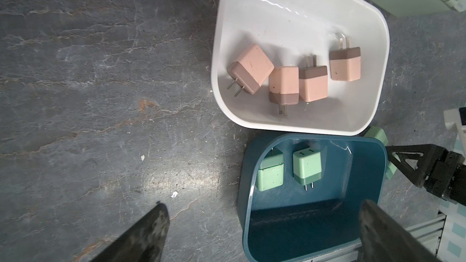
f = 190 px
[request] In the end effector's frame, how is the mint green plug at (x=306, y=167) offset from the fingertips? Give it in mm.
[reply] right by 72, down by 113, forward by 163
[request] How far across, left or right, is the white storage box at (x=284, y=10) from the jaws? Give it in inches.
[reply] right by 1.3
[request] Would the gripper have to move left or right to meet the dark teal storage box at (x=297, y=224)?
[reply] right
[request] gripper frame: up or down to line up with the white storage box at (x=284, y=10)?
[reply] up
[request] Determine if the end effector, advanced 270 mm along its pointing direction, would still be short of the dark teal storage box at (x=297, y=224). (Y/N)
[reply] N
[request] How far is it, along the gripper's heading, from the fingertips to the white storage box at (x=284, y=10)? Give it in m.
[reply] 0.230
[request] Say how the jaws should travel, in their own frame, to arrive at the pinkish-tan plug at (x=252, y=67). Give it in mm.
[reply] left by 10, up by 32, forward by 166
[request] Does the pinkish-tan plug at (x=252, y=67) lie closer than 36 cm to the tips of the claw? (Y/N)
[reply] Y
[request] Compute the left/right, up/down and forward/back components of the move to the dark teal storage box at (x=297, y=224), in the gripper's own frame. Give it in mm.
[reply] right by 61, down by 203, forward by 138
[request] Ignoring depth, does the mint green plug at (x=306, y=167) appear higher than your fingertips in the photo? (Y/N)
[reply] Y
